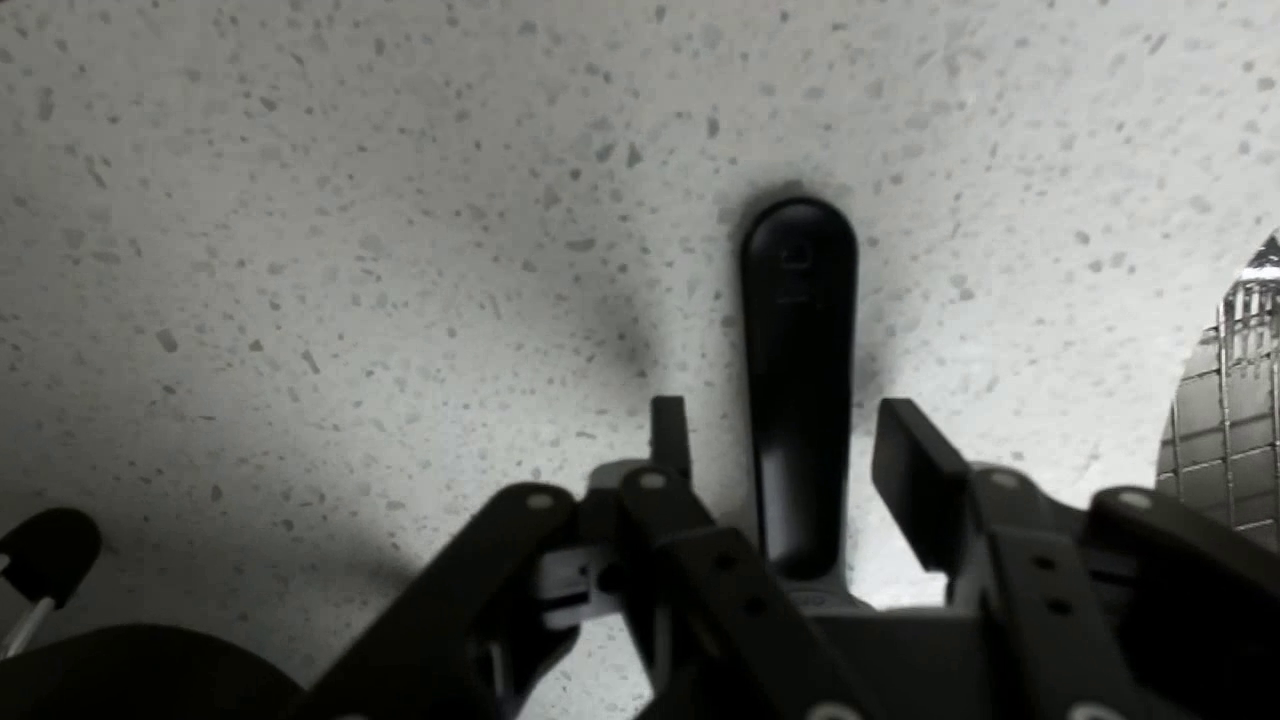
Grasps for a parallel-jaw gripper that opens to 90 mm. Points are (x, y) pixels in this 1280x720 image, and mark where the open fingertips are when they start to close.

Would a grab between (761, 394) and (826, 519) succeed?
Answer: No

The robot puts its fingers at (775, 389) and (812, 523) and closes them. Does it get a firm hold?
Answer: No

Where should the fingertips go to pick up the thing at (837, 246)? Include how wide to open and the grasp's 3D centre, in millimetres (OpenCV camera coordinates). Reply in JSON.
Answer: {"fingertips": [[696, 406], [896, 397]], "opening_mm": 45, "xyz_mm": [34, 9, 166]}

